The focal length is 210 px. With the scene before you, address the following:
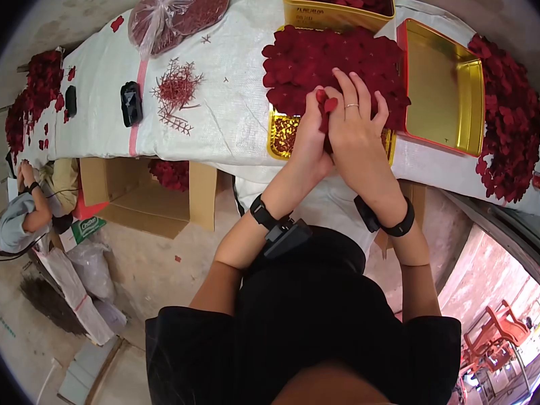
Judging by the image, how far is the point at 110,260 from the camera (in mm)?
1374

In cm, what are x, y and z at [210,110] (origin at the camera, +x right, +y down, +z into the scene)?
(-12.1, -18.5, 37.7)

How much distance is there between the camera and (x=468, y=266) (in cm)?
105.5

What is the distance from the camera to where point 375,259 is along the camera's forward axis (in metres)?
1.12

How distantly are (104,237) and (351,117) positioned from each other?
6.149 feet

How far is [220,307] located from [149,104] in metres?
0.45

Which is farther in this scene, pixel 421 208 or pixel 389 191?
pixel 421 208

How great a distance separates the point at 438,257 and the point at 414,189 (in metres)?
0.92

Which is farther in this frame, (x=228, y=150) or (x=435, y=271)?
(x=435, y=271)

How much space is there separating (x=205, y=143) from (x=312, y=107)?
0.792 feet

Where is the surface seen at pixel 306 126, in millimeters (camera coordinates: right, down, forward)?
(45, -95, 244)

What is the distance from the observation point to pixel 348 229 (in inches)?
15.89

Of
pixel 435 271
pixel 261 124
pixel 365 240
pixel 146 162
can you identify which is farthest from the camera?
pixel 435 271

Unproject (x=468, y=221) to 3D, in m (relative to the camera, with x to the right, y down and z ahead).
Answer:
(1.347, 0.123, 0.925)

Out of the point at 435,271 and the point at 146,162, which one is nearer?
the point at 146,162

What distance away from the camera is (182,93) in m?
0.36

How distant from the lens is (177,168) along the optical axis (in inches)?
36.96

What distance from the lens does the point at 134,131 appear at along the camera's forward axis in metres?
0.41

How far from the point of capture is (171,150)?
1.330ft

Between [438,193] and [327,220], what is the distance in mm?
1018

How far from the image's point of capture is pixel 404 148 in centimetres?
35.6

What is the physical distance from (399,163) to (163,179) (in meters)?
0.98

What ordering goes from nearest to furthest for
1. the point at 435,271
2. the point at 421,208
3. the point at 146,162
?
the point at 421,208 → the point at 146,162 → the point at 435,271
